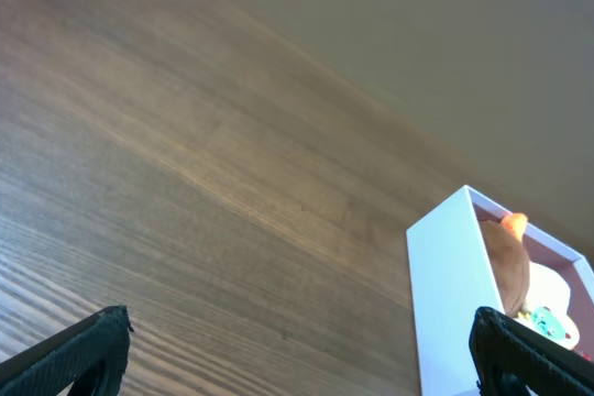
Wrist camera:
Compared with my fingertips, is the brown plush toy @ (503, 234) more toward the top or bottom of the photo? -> The brown plush toy @ (503, 234) is nearer the top of the photo than the fingertips.
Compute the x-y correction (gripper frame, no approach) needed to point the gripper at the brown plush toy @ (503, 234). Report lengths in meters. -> Shift 0.194 meters to the right and 0.110 meters down.
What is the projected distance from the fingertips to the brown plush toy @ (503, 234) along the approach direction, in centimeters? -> 22.1 centimeters forward.
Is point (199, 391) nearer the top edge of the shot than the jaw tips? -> No.
